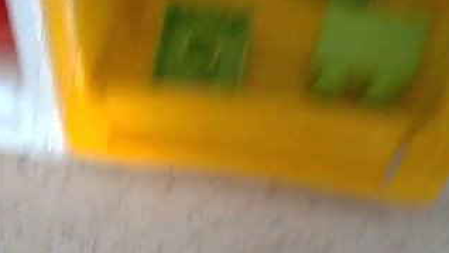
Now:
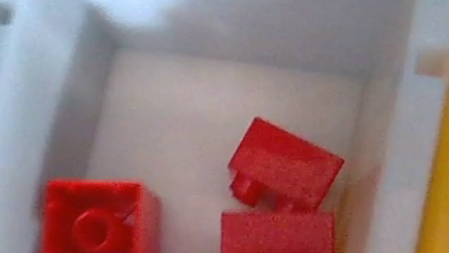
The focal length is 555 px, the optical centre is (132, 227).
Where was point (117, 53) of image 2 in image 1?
out of view
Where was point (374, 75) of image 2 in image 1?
out of view
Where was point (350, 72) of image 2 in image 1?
out of view
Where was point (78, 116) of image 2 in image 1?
out of view
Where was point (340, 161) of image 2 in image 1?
out of view
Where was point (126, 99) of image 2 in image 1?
out of view
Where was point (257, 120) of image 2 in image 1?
out of view
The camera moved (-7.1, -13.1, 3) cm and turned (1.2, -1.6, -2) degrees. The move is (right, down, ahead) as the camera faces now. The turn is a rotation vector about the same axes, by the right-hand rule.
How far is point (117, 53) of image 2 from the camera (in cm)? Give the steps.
Match in image 1: out of view, so can't triangulate
Depth ≈ 22.7 cm
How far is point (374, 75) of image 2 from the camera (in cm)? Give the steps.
Match in image 1: out of view, so can't triangulate
Depth ≈ 17.2 cm
